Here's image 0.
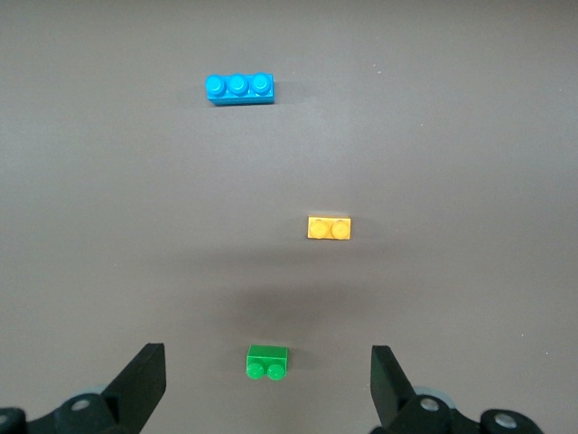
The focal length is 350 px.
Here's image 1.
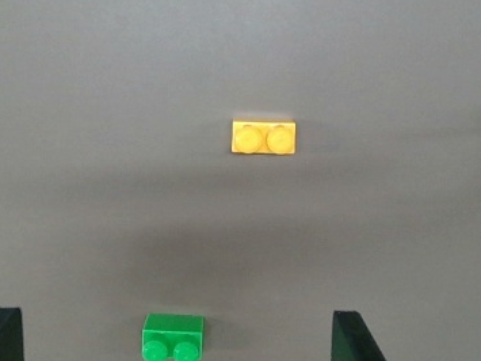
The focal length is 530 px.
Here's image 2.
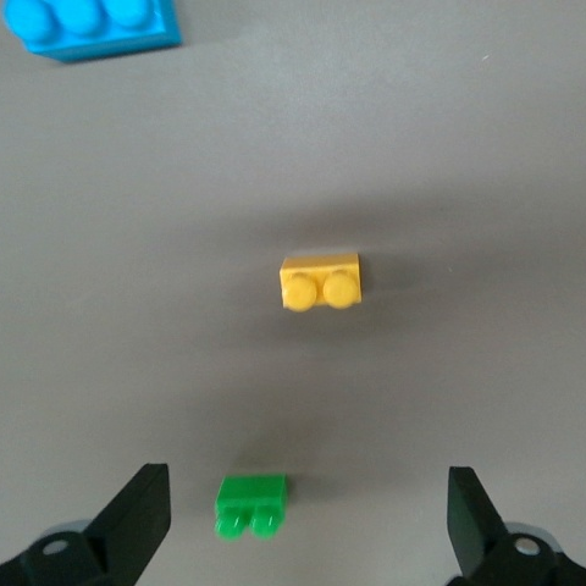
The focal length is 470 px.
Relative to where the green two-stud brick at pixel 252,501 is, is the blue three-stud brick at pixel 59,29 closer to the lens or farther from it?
closer
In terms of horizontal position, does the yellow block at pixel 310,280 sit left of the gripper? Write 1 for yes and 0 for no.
1
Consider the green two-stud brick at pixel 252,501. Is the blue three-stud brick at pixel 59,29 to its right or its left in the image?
left
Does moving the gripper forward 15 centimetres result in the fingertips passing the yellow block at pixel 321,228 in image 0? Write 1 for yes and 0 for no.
0
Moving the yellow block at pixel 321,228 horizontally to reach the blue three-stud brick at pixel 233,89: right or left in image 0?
left
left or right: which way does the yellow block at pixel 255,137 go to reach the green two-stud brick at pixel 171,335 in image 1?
left
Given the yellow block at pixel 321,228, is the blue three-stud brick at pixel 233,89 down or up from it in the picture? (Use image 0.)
up
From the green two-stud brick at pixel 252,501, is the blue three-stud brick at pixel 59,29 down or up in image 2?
up
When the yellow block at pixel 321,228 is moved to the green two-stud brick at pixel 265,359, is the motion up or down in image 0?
down
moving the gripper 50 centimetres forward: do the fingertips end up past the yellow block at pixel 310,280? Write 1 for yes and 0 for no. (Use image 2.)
1
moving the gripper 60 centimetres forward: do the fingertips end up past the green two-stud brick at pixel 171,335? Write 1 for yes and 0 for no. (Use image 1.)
1
